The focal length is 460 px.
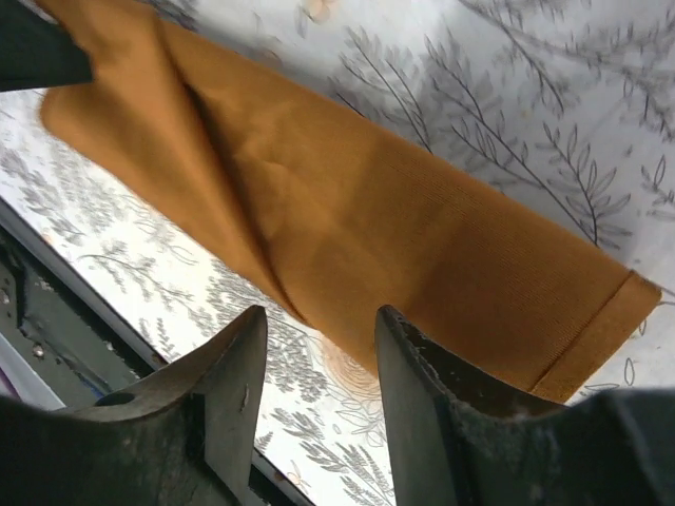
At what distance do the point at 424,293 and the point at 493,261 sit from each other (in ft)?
0.084

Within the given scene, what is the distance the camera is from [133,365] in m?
0.314

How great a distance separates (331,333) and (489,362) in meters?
0.061

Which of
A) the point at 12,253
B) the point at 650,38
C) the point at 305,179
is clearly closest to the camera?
the point at 650,38

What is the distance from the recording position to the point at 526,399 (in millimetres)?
74

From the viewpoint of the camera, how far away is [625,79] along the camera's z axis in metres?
0.122

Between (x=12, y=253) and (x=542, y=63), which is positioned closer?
(x=542, y=63)

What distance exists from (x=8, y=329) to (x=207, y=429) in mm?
432

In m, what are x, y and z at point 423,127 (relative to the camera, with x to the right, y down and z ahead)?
(0.029, -0.042, 0.154)

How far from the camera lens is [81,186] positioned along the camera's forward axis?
0.272m

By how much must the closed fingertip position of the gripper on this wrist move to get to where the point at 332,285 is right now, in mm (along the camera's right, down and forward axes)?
(4, -8, 22)

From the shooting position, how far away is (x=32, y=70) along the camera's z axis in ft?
0.591

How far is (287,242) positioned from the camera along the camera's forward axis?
179mm

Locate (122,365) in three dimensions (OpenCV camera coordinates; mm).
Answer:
(-153, 80, 318)

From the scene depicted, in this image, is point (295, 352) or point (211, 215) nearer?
point (211, 215)

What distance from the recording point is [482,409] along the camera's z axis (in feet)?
0.222

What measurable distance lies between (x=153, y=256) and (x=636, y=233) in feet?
0.749

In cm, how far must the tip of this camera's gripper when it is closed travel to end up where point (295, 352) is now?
7.9

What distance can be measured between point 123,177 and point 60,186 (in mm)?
101

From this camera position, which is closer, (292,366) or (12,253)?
(292,366)

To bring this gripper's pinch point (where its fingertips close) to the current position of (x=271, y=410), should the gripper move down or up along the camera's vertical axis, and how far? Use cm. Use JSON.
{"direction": "down", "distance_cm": 6.6}

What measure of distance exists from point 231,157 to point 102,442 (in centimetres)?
15.4

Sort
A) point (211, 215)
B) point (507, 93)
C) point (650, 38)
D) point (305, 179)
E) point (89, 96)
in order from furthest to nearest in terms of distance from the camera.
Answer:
point (89, 96)
point (211, 215)
point (305, 179)
point (507, 93)
point (650, 38)

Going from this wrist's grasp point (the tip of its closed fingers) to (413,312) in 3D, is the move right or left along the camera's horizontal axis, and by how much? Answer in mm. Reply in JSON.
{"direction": "right", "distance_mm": 31}

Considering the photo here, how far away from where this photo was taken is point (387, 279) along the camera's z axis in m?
0.159

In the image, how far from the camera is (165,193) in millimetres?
205

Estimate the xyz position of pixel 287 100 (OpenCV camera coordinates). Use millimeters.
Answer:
(-18, -54, 162)
